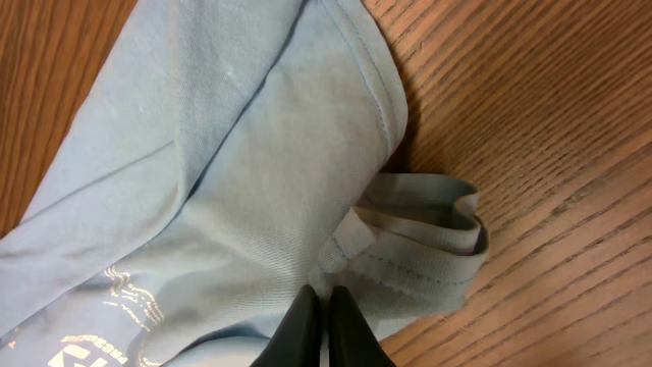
**Question:** What distance is the spot at [625, 265] from the camera at, in millimeters? Reply in plain English.
**Answer:** From the lens, the spot at [625, 265] is about 150 mm away.

**Question:** Range to the spot at [23, 251], in millimeters? Reply in plain English.
**Answer:** The camera sees the spot at [23, 251] at a depth of 271 mm.

**Question:** Could you estimate how far the spot at [612, 162] is from the camera, in millimeters? Reply in plain English.
**Answer:** Looking through the camera, the spot at [612, 162] is about 138 mm away.

**Question:** Depth of the spot at [365, 185] from the viewer, in millimeters? Reply in plain English.
**Answer:** Measured from the camera, the spot at [365, 185] is 167 mm away.

**Question:** Can you tell me whether the spot at [491, 249] or the spot at [625, 36] is closer to the camera? Reply in plain English.
**Answer:** From the camera's viewpoint, the closer of the spot at [491, 249] and the spot at [625, 36] is the spot at [625, 36].

**Question:** From where this photo was taken, how far away is the spot at [454, 39], in millimeters? Reply in plain English.
**Answer:** The camera is separated from the spot at [454, 39] by 140 mm.

